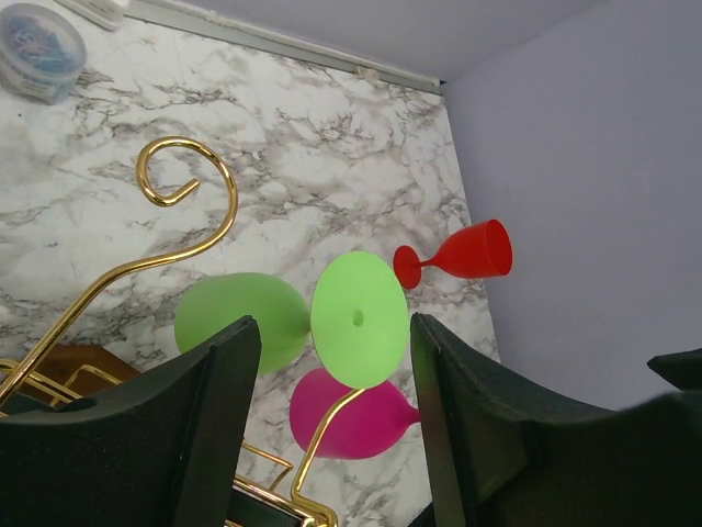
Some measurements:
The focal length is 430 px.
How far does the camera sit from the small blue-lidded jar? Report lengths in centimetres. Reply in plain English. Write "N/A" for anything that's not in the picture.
34.3 centimeters or so.
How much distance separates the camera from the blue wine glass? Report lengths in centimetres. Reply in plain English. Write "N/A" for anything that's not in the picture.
N/A
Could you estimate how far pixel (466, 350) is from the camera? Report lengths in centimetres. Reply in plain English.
Close to 10.6 centimeters.
